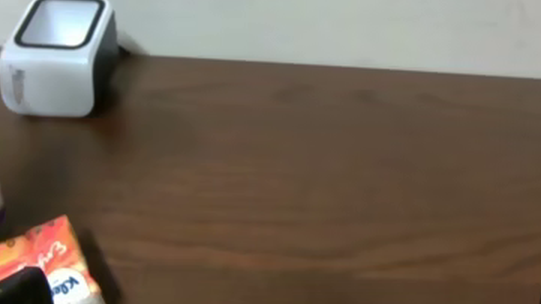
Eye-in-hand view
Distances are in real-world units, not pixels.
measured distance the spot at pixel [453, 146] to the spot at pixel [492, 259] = 6 inches
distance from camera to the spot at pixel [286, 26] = 23 inches
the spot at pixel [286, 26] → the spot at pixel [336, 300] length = 15 inches
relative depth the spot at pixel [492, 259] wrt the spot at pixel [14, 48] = -5 inches
